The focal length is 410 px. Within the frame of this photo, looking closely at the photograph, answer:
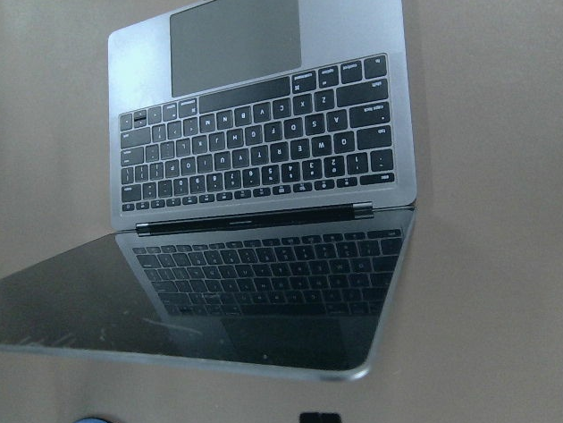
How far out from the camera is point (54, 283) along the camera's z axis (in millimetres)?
282

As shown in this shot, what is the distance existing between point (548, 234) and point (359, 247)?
14.1cm

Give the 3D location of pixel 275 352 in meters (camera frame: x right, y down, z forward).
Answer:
(-0.002, 0.050, 0.145)

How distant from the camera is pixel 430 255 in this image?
310 millimetres

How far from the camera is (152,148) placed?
16.20 inches

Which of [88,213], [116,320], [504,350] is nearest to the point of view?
[116,320]

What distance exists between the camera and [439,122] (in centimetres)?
31.2

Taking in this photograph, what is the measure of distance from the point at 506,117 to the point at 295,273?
0.648ft

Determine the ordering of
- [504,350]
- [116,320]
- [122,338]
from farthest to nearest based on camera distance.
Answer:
[504,350], [116,320], [122,338]

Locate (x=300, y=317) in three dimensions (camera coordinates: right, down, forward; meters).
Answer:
(0.008, 0.043, 0.170)

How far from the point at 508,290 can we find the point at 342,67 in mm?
209

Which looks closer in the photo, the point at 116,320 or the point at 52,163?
the point at 116,320

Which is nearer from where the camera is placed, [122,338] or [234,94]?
[122,338]

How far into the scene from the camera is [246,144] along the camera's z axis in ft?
1.207

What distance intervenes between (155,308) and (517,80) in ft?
0.931

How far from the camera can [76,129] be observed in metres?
0.470

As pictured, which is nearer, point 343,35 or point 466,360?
point 466,360

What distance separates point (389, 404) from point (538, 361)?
11.0cm

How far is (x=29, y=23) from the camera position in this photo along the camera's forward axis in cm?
51.3

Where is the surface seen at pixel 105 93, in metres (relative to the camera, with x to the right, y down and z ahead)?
(-0.194, -0.130, 0.455)

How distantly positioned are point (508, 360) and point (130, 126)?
0.393 meters

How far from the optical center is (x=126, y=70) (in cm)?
43.3

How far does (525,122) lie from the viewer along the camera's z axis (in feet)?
0.948
